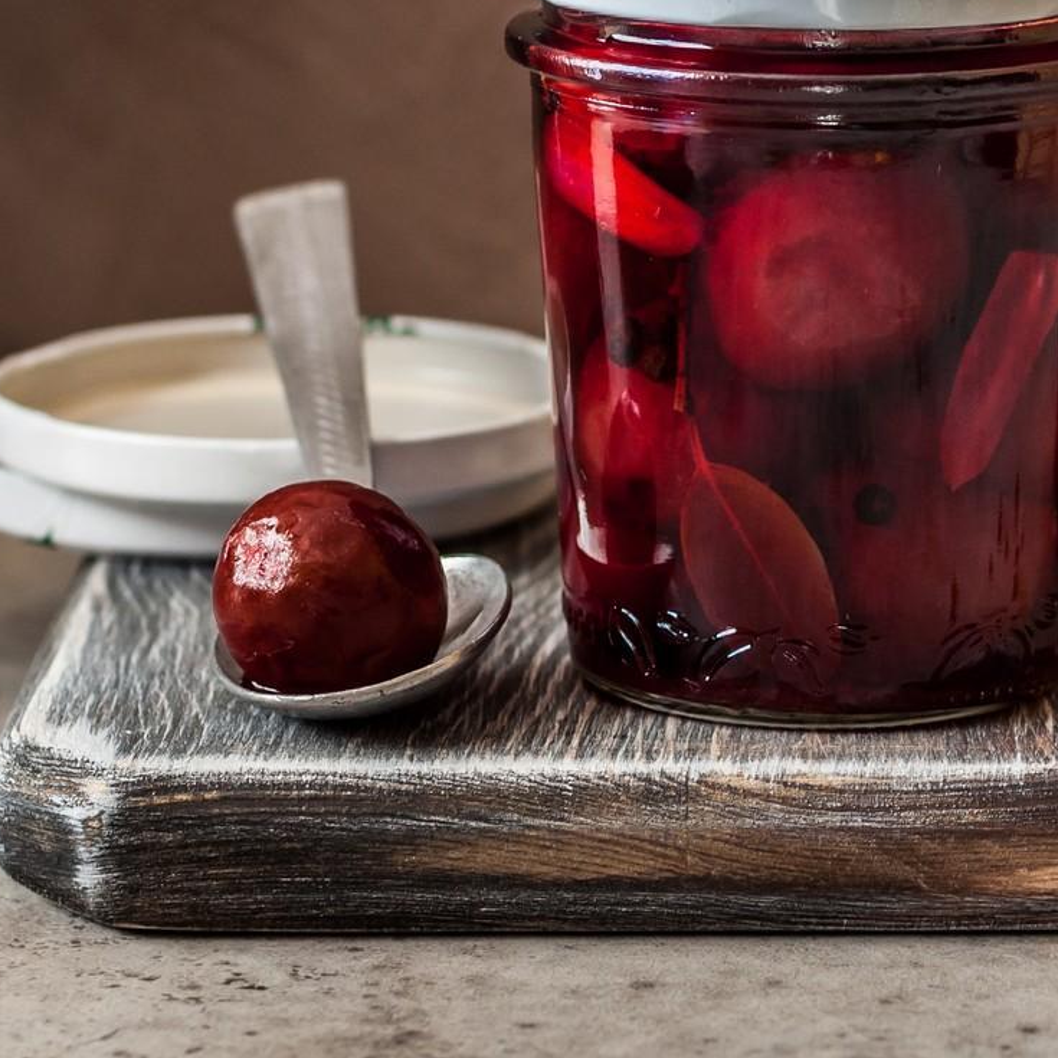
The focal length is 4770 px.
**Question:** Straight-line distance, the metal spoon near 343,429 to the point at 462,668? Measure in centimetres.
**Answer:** 6.7 cm or so.

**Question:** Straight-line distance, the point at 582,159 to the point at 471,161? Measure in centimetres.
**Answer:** 23.8 cm or so.

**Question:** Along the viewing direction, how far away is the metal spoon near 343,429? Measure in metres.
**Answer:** Depth: 0.687 m.

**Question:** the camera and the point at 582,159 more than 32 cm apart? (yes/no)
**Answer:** Yes

